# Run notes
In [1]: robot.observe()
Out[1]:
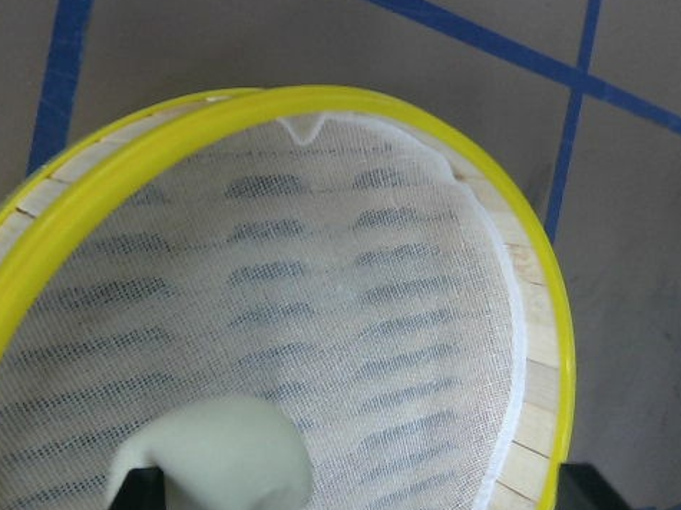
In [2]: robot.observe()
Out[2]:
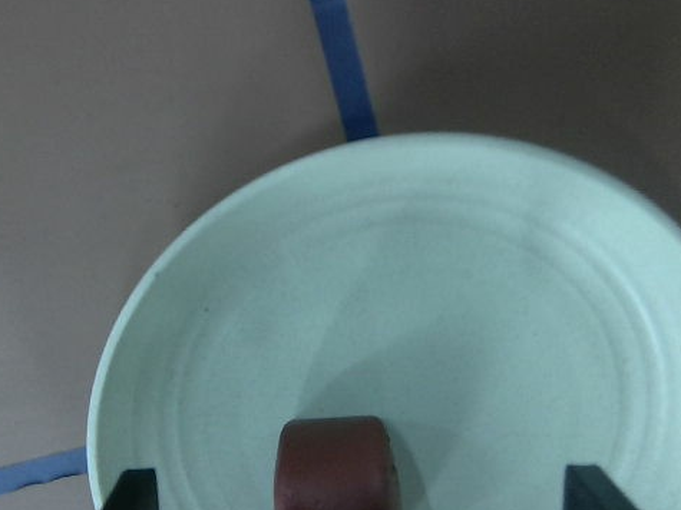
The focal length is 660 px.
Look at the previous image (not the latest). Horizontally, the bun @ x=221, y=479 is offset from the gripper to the left.
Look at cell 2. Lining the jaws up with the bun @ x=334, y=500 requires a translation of 0.2 inches to the left and 0.7 inches down.
